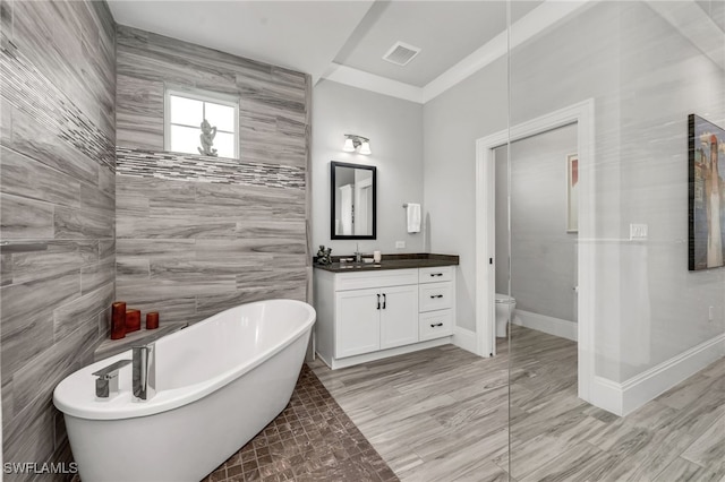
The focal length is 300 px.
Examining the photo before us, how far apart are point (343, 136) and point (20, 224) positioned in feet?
8.47

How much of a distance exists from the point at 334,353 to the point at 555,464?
5.46 feet

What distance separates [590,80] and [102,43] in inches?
109

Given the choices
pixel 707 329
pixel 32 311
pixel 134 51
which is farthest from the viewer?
pixel 134 51

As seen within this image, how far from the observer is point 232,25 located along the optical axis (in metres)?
2.20

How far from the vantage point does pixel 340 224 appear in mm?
3178

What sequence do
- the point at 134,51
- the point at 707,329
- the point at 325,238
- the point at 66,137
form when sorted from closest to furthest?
the point at 707,329 < the point at 66,137 < the point at 134,51 < the point at 325,238

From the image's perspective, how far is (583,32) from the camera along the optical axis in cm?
128

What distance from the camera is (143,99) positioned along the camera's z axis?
2.26 metres

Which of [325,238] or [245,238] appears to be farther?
[325,238]

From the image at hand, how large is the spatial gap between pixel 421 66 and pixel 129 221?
3.07 metres

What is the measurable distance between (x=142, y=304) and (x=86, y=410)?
4.44ft

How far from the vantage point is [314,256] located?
303 centimetres

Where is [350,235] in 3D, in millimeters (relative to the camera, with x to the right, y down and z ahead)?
(-128, -55, 3219)

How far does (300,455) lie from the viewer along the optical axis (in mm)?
1575

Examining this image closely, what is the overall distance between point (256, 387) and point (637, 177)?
1.95 meters

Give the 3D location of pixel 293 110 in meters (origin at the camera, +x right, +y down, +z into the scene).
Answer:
(-0.64, -1.23, 2.81)

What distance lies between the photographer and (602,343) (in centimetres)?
127

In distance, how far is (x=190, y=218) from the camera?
2406 mm

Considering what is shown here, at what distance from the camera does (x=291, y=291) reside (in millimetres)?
2791

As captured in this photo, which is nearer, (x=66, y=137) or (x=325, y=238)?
(x=66, y=137)

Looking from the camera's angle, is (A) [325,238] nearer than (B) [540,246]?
No

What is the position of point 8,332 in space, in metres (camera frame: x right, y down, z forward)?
(-1.23, 0.32, 1.04)
